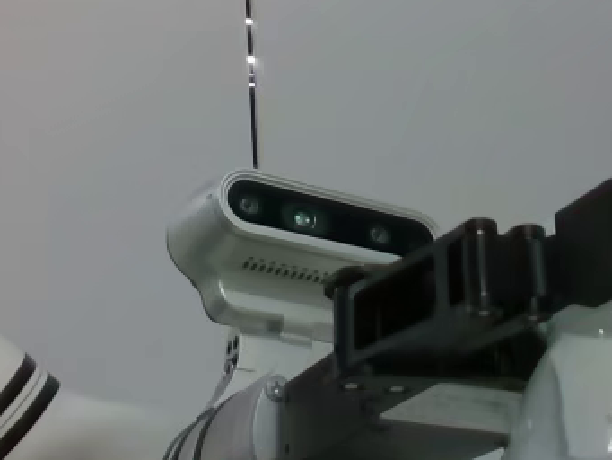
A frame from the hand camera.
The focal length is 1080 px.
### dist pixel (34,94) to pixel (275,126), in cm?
16.0 cm

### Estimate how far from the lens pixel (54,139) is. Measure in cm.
75.5 cm

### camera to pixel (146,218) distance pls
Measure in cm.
76.1 cm

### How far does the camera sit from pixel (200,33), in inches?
30.3 in

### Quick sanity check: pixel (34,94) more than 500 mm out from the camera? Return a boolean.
true

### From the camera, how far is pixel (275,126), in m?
0.773 m

